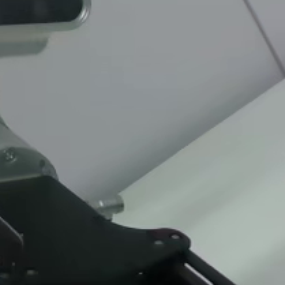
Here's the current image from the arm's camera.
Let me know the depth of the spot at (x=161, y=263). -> 0.344 metres
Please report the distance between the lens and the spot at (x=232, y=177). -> 0.685 metres
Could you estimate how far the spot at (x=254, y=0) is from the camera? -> 0.850 metres
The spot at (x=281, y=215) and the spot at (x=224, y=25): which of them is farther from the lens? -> the spot at (x=224, y=25)
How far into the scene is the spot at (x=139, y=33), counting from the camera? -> 0.834 metres
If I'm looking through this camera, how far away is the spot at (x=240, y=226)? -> 0.593 metres
